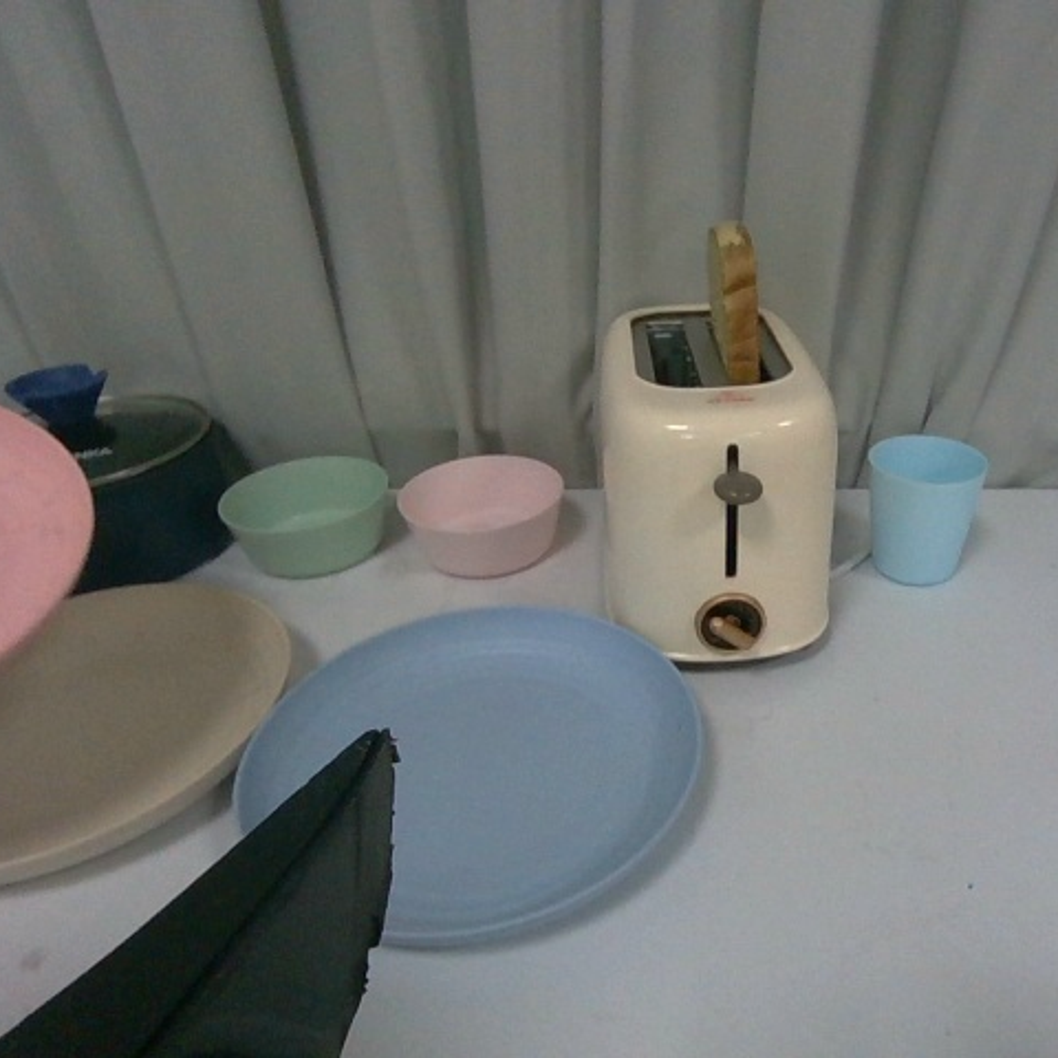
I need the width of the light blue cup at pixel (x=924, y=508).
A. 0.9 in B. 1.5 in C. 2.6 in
C.
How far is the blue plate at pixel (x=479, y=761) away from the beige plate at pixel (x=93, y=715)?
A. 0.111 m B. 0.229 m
B.
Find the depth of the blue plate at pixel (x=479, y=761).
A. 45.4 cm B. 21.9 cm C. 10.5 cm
A.
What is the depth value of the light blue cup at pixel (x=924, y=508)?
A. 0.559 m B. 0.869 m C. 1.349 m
A.
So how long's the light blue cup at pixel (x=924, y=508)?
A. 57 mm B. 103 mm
B.
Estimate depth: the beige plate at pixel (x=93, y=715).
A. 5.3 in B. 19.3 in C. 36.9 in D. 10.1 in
B.
